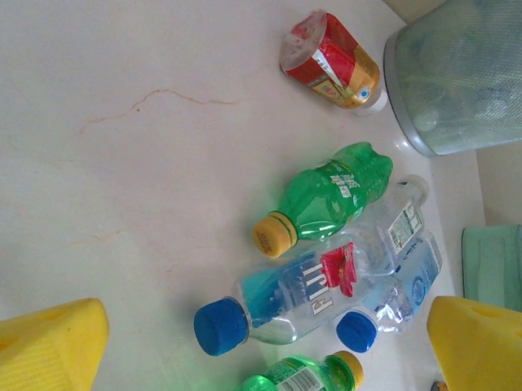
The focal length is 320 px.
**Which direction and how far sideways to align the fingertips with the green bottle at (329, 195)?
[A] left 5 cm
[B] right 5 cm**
[B]

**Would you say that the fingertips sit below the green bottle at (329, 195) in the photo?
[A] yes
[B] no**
[A]

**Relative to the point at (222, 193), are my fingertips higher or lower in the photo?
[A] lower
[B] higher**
[A]

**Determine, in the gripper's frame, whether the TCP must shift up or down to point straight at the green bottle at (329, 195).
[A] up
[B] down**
[B]

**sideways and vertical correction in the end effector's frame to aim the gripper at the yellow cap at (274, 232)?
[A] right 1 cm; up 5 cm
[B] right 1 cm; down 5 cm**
[B]

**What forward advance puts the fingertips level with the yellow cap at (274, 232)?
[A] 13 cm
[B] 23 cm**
[A]

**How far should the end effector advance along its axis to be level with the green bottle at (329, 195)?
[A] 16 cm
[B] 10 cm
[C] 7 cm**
[A]

